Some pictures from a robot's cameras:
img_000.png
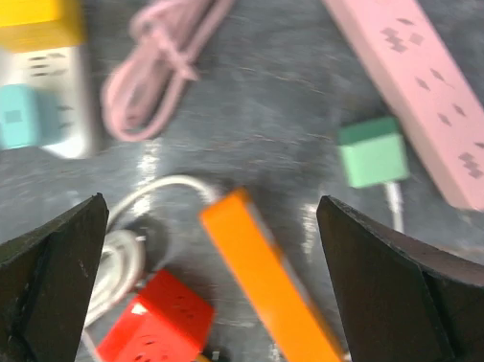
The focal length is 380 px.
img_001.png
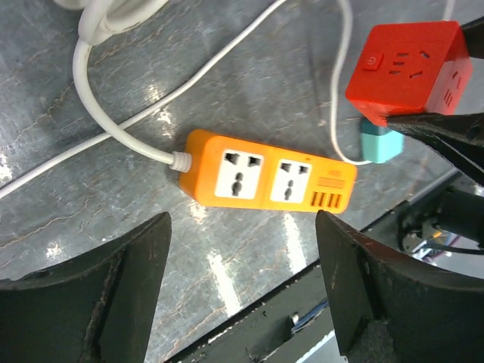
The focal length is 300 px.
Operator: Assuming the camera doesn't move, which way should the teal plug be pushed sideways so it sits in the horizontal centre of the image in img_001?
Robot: left
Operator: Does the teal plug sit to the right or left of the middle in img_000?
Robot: left
